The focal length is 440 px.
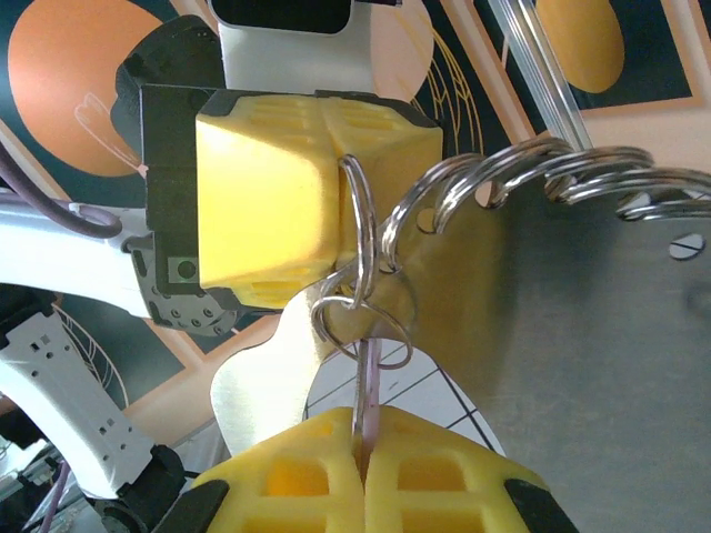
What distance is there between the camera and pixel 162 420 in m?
0.811

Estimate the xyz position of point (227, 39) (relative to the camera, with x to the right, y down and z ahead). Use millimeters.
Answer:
(-39, -70, 131)

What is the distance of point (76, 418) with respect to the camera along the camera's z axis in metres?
0.407

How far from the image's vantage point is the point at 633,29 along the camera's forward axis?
0.531 m

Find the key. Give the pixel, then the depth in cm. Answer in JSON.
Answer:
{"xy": [370, 389], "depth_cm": 7.8}

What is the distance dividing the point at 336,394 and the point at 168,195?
1.799ft

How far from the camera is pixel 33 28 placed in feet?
2.028

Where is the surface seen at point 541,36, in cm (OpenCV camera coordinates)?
(29.2, -36.8, 68.0)

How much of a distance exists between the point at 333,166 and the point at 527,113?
78.0 centimetres

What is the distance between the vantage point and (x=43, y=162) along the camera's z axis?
67.0 cm

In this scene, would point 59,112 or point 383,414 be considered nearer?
point 383,414

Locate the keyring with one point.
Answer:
[364, 247]

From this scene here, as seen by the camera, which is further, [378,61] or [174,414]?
[174,414]

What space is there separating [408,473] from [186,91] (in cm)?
11.9

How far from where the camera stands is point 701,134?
1.746 ft

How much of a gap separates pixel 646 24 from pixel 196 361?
2.699ft

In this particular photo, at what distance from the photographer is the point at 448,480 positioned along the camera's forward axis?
7.1cm

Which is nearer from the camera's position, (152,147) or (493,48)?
(152,147)

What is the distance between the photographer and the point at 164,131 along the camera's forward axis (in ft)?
0.427
